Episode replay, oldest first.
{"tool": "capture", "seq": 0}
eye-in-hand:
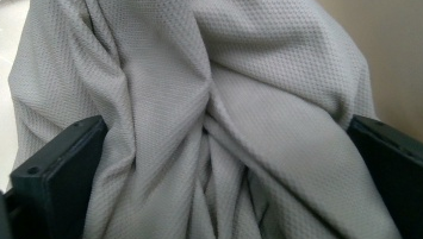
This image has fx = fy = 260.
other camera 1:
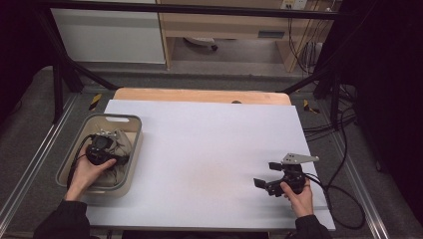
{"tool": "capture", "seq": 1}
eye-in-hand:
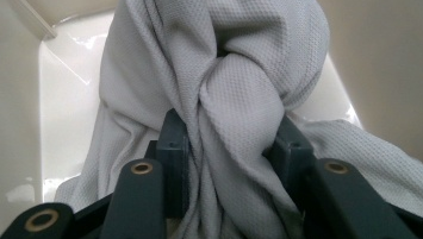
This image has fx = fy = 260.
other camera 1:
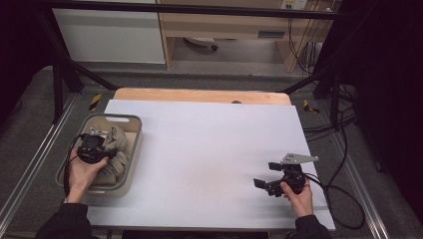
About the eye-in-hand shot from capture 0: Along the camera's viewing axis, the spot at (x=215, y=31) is 2.8 inches out.
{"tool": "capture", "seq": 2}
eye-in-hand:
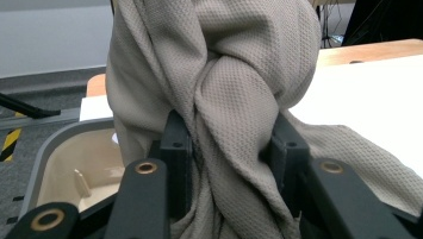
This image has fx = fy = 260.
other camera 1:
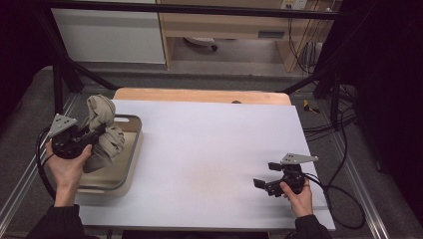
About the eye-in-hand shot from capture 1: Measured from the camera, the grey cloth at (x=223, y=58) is 3.3 inches away.
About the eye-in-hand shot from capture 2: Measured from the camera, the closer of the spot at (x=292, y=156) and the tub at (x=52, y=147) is the spot at (x=292, y=156).
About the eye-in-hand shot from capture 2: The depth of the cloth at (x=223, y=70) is 3.2 inches.
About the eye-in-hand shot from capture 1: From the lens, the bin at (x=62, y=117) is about 5.6 inches away.
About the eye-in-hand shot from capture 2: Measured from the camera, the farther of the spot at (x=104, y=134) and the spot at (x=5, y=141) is the spot at (x=5, y=141).
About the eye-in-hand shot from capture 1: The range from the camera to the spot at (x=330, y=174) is 2.8 inches.
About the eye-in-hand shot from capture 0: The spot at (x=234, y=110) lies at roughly 3.0 inches from the camera.
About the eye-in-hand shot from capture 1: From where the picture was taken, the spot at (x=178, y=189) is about 3.0 inches away.
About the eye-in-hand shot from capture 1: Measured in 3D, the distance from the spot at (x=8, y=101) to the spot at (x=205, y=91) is 4.1 inches.
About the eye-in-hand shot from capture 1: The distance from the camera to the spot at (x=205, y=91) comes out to 3.2 inches.
